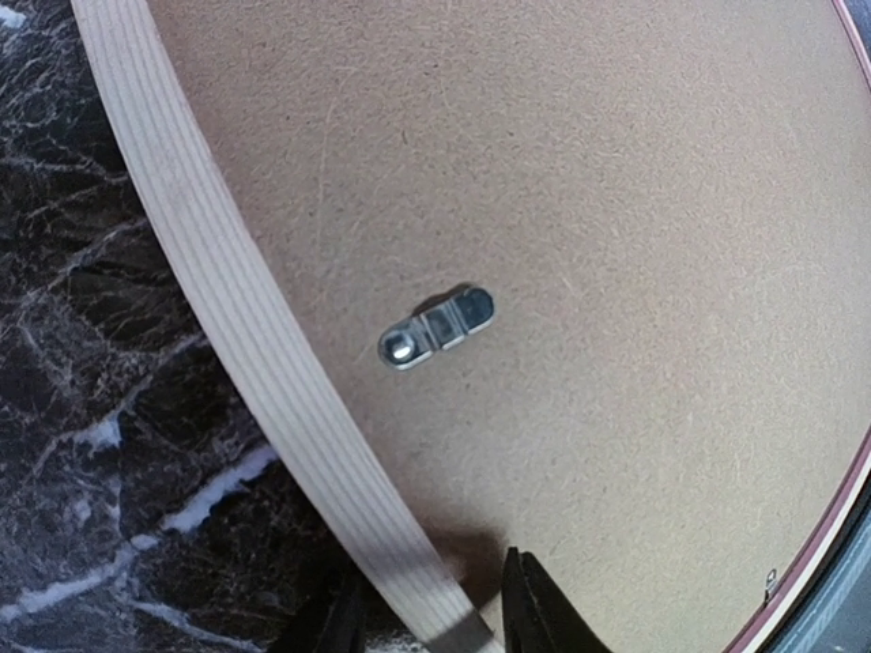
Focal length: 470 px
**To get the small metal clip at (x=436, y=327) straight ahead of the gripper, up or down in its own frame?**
Up

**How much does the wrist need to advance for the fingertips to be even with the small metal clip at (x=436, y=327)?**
Around 24 millimetres

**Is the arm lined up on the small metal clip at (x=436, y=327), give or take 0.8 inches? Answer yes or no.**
No

